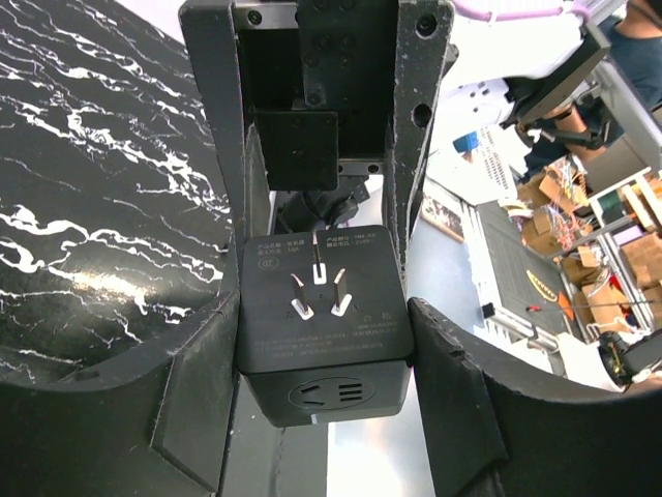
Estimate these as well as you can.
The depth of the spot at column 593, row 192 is 3.9 metres.
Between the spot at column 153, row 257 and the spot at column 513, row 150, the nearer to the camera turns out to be the spot at column 153, row 257.
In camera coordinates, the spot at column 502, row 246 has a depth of 3.2 metres.
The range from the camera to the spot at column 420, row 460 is 0.5 metres.
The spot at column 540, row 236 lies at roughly 3.5 metres from the camera.
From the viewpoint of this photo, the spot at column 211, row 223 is 0.5 metres away.
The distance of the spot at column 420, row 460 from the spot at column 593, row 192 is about 4.3 metres.
